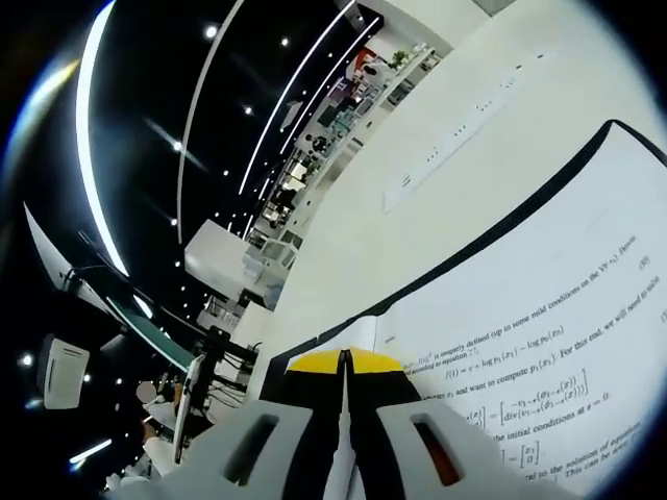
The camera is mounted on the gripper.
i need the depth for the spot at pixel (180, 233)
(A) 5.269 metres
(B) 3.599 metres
(B)
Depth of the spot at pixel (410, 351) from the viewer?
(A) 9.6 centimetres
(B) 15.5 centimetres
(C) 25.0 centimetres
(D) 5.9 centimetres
(A)
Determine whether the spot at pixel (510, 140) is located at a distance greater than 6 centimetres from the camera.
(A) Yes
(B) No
(A)
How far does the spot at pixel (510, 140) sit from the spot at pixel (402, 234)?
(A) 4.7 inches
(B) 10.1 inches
(A)
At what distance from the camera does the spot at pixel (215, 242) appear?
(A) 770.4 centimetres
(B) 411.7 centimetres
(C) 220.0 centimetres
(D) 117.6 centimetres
(B)
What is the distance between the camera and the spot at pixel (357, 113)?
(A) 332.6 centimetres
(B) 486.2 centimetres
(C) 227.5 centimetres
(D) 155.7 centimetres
(A)
